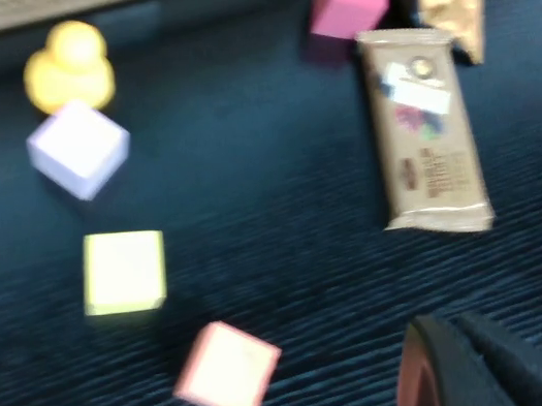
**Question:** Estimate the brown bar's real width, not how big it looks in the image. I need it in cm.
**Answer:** 5.9

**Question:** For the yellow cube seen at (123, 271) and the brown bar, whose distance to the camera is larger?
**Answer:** brown bar

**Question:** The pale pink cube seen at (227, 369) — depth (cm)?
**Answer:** 30.6

